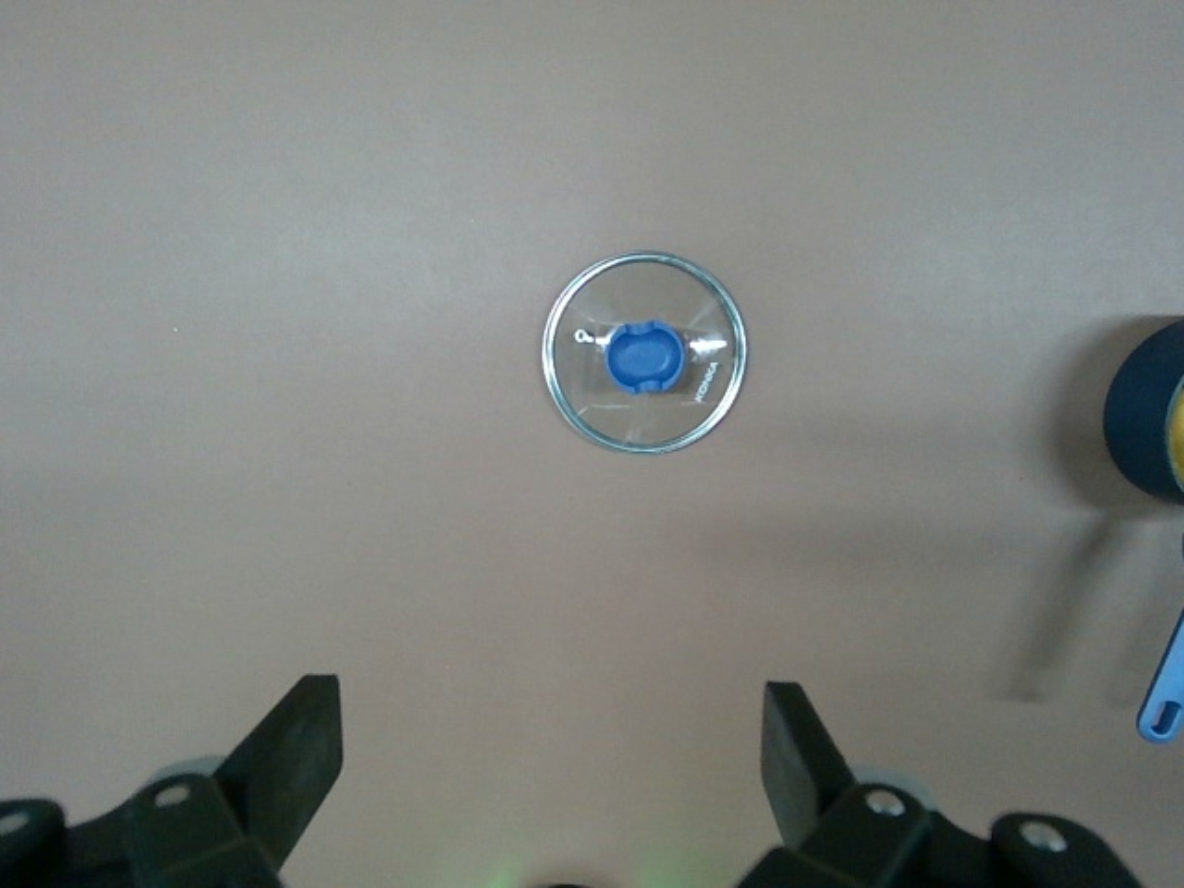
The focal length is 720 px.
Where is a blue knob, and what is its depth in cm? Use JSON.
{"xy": [642, 356], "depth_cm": 56.3}
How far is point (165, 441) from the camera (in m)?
0.652
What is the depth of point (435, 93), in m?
0.592
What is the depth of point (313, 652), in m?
0.677
